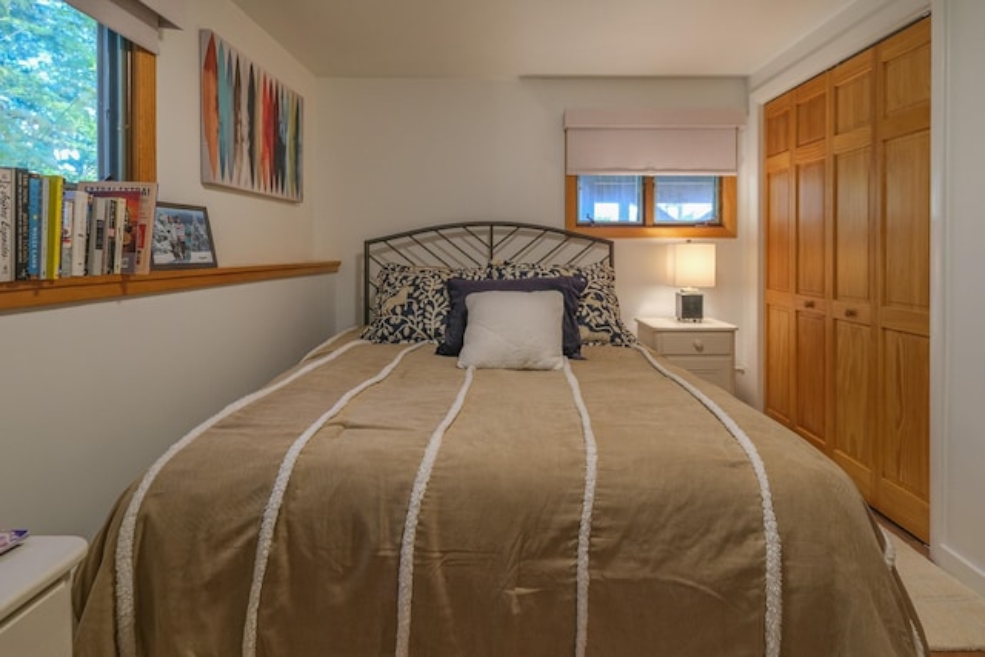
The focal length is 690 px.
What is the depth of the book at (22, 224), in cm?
146.3
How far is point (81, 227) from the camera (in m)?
1.653
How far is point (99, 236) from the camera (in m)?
1.729
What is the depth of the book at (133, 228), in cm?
188.0
